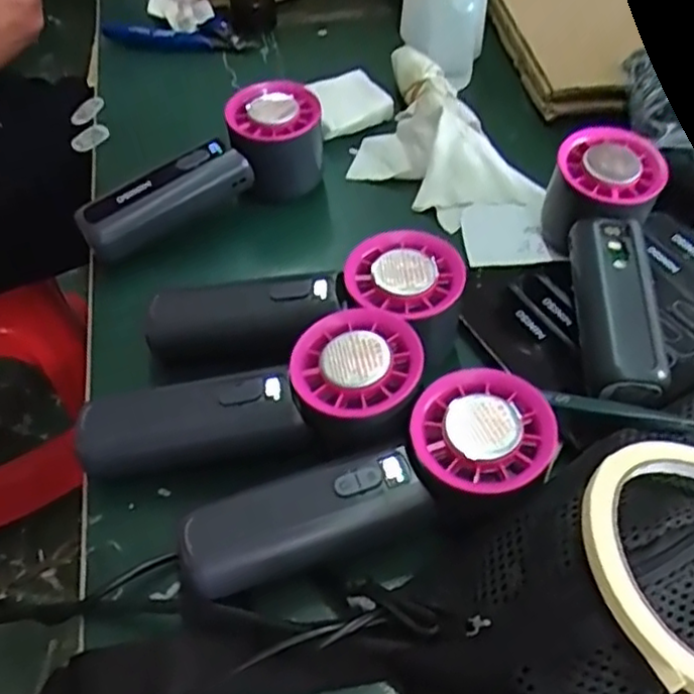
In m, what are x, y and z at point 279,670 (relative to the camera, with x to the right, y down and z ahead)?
(-0.025, 0.120, 0.261)

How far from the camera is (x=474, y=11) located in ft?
1.656

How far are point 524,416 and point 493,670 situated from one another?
0.098 m

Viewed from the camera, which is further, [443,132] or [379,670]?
[443,132]

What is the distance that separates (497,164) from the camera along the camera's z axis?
45.9cm

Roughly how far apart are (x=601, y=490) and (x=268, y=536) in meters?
0.127

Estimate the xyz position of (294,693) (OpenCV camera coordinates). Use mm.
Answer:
(-20, 132, 268)

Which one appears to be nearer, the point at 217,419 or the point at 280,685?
the point at 280,685

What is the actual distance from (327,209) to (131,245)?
130mm

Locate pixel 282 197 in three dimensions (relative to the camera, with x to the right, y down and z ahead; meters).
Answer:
(-0.041, -0.097, 0.454)

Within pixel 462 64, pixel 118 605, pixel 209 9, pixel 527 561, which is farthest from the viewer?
pixel 209 9

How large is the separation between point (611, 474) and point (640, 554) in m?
0.029

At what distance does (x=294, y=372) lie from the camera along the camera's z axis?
30.7cm

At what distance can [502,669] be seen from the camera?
0.779 feet

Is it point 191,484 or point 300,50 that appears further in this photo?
point 300,50

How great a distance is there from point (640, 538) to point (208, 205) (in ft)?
0.995

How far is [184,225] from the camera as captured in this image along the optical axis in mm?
427

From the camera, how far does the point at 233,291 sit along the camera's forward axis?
35.6 centimetres

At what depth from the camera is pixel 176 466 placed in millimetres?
319

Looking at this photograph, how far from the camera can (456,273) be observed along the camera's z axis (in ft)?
1.114

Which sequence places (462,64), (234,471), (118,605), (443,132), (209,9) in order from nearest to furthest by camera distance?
(118,605) → (234,471) → (443,132) → (462,64) → (209,9)

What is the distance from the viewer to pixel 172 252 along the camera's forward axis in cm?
42.8

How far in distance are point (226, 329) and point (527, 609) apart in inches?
7.62
